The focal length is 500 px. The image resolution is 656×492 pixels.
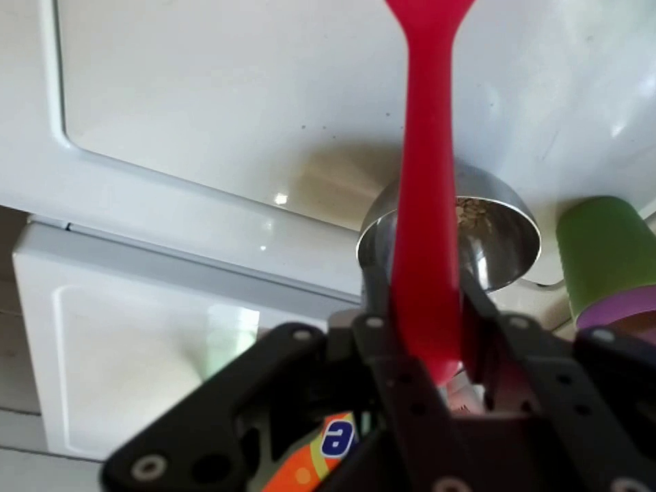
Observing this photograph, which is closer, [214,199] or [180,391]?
[214,199]

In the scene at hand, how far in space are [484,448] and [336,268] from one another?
1.249ft

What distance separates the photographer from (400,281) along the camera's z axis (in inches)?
5.73

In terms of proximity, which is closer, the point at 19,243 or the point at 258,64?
the point at 258,64

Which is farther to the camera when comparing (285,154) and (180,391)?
(180,391)

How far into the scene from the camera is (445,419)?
8.6cm

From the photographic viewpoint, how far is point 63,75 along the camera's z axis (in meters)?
0.320

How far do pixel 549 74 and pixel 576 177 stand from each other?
92 mm

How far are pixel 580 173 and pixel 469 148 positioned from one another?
0.084 meters

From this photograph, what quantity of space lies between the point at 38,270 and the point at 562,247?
0.480 metres

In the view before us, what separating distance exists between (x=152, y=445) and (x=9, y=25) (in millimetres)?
310

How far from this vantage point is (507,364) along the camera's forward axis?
0.371 feet

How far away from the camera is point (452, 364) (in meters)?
0.143

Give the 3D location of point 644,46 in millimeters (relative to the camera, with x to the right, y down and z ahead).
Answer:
(174, -110, 278)

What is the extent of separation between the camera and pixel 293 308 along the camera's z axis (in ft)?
1.799

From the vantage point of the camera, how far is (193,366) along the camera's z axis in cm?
66.4

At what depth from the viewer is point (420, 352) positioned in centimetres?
14.0

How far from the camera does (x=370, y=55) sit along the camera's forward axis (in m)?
0.292

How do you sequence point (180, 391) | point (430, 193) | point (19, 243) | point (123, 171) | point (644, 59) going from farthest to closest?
1. point (180, 391)
2. point (19, 243)
3. point (123, 171)
4. point (644, 59)
5. point (430, 193)

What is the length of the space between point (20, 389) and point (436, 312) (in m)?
1.476

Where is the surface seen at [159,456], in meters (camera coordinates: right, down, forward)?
(-0.028, 0.035, 0.083)

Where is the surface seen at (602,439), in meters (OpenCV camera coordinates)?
(0.043, 0.031, 0.080)

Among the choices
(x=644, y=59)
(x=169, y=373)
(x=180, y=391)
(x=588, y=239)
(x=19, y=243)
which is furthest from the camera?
(x=180, y=391)
